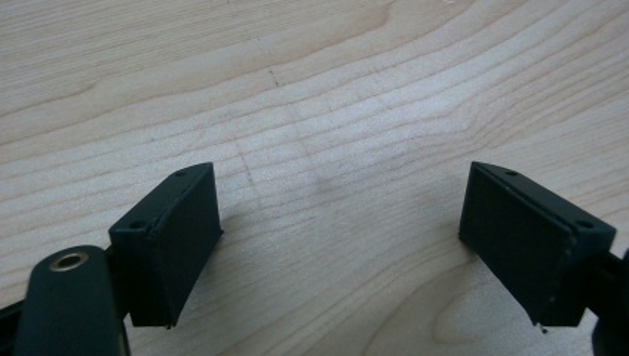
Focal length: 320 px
Prompt: depth from camera for pixel (338,263)
Round it. Tell me briefly.
Response: The range from the camera to pixel (338,263) is 10 centimetres.

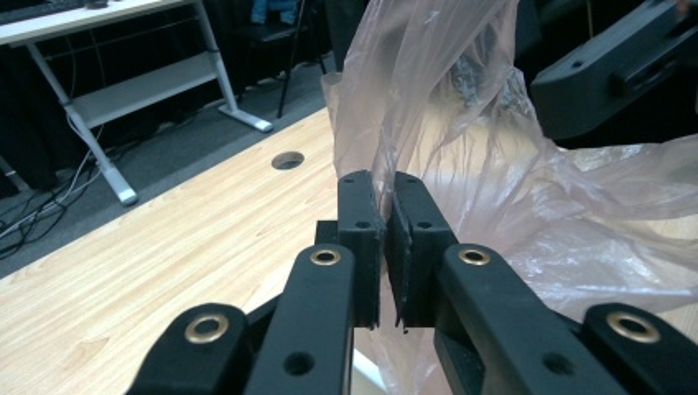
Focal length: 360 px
Prompt: depth from camera for pixel (186,188)
Round it. Tell me briefly.
Response: The range from the camera to pixel (186,188) is 51 centimetres.

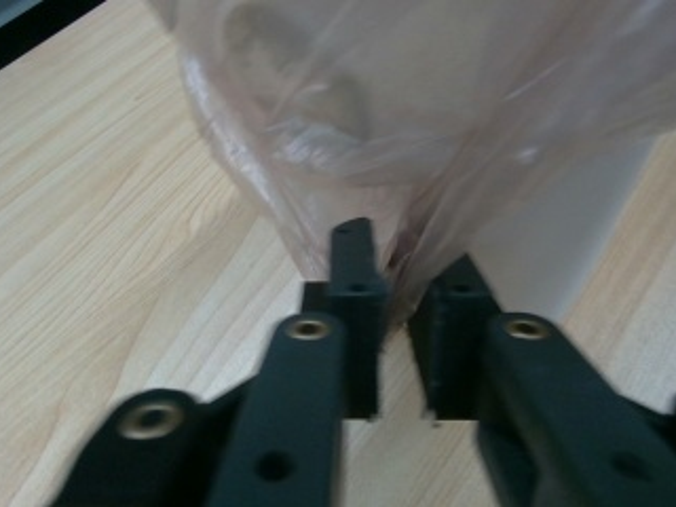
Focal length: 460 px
Prompt: depth from camera for pixel (163,199)
Round it. Tell me briefly.
Response: The range from the camera to pixel (163,199) is 26 centimetres.

